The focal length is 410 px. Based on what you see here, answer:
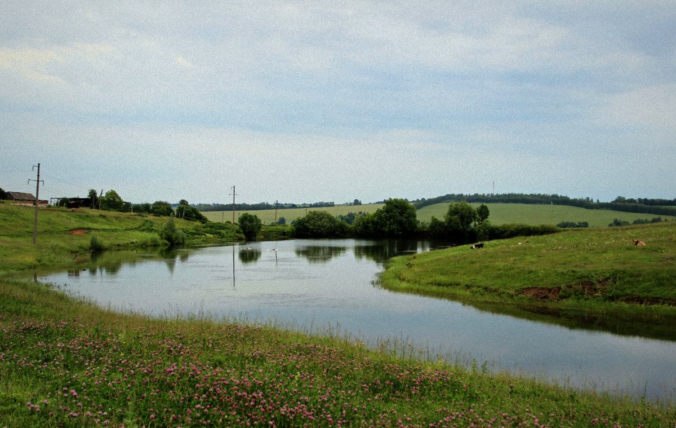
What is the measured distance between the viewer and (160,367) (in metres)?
8.51

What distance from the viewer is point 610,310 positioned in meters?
22.9

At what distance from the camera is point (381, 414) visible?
7555mm

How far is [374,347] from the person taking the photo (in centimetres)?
1578

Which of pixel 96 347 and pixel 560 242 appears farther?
pixel 560 242

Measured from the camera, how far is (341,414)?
729 centimetres

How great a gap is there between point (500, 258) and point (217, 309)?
24518 millimetres

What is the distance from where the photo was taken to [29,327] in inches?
447

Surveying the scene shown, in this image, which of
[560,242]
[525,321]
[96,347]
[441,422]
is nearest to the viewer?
[441,422]

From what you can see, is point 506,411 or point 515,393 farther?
point 515,393

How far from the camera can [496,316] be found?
23.4m

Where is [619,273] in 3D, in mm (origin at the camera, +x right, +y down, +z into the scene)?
(17599, 3700, 25453)

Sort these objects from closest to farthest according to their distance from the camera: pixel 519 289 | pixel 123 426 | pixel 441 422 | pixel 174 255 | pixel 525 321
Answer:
pixel 123 426
pixel 441 422
pixel 525 321
pixel 519 289
pixel 174 255

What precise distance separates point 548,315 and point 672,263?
29.8 ft

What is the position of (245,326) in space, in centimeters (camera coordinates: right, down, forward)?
(-353, 427, 1551)

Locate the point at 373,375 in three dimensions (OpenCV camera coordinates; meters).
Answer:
(0.86, 3.93, 9.92)

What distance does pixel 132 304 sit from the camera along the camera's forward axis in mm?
26406

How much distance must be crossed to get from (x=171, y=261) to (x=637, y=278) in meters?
51.5

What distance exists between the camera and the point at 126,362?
884 centimetres

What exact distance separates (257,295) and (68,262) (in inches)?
1309

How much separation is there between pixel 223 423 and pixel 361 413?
2.42m

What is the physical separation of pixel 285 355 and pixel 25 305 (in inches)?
497

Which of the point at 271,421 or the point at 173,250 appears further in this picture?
the point at 173,250
